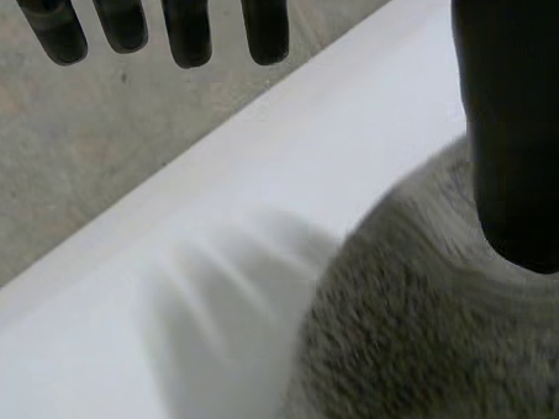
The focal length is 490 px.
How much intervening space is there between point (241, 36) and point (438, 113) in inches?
11.52

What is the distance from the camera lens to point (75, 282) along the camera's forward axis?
0.388 meters

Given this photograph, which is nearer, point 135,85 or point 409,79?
point 409,79

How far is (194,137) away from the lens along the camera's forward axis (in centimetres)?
53.0

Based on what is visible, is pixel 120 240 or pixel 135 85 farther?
pixel 135 85

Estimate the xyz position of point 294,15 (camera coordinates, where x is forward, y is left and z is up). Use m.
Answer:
(0.549, -0.017, 0.225)

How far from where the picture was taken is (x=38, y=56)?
44.9cm

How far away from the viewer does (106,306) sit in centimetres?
33.0

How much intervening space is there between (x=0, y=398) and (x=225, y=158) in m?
0.249

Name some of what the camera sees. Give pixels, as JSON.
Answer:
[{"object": "towel", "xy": [467, 367]}]

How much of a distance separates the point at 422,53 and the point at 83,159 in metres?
0.341

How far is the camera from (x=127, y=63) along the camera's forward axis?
0.485m

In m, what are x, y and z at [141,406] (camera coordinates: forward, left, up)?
(0.236, 0.067, -0.095)

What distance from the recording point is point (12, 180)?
465 mm

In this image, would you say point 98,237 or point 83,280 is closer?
point 83,280

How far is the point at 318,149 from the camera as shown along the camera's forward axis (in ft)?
1.169

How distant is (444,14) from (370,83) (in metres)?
0.117

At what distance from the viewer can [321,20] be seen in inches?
22.24
